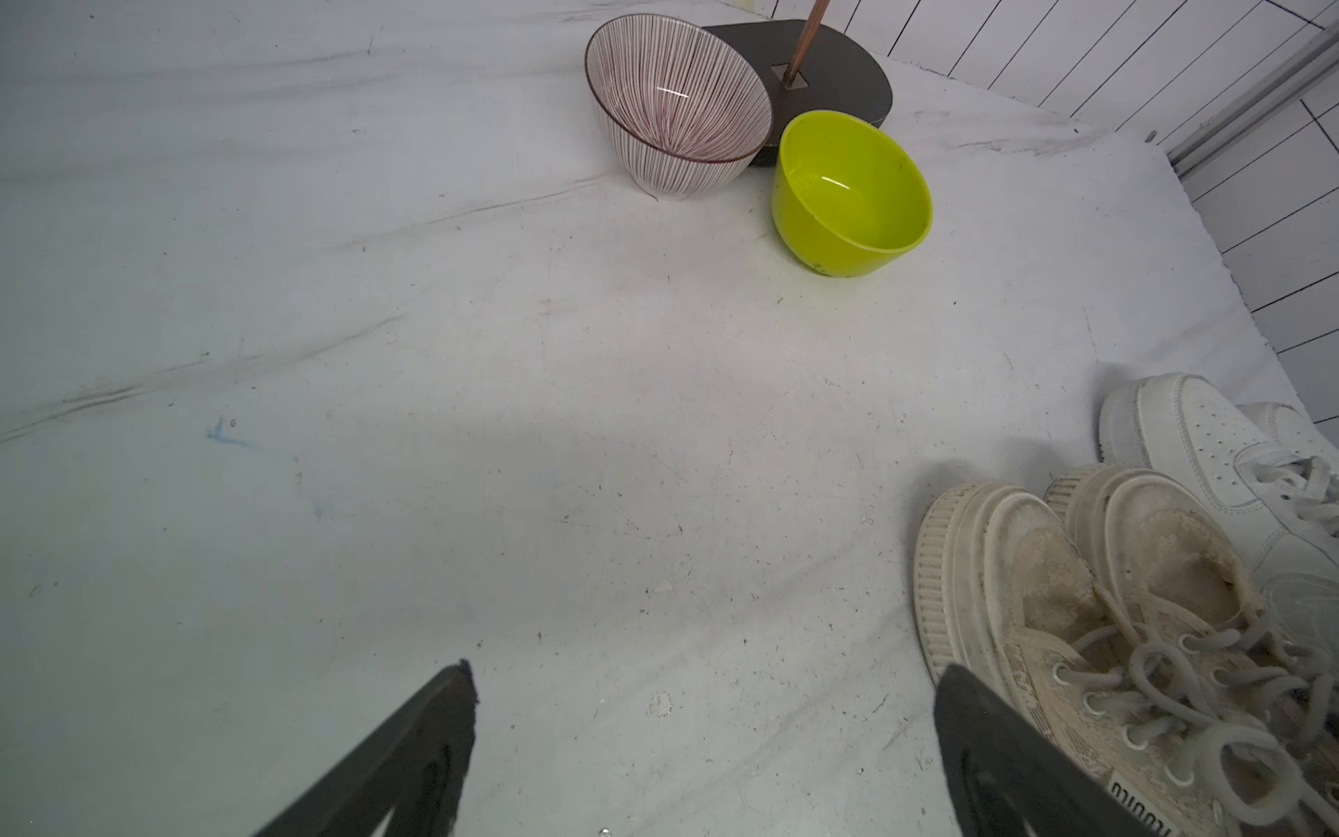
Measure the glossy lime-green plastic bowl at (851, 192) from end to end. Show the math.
True size ~ 11.3 cm
Edge pixels: (800, 114), (884, 265)
Size in the image = sqrt((884 - 800)**2 + (265 - 114)**2) = 173 px
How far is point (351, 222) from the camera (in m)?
0.24
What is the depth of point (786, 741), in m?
0.22
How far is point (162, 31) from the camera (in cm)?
25.0
